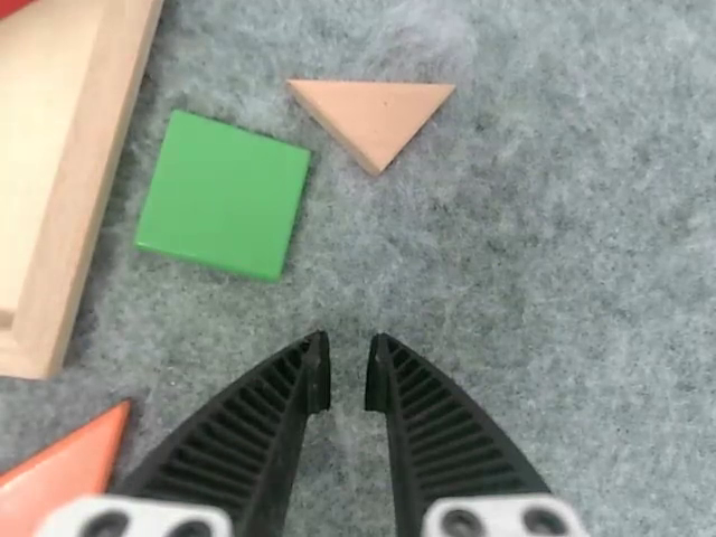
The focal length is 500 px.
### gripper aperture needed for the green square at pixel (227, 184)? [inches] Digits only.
1.3

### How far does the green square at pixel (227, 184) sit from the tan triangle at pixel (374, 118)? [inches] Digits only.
1.6

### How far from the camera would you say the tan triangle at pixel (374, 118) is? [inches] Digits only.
5.2

